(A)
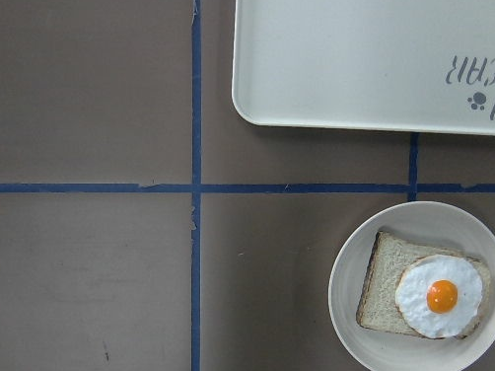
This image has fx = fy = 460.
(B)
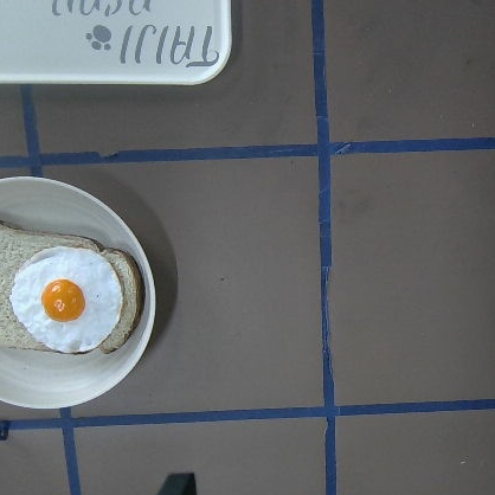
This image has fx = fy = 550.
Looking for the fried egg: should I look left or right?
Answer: Left
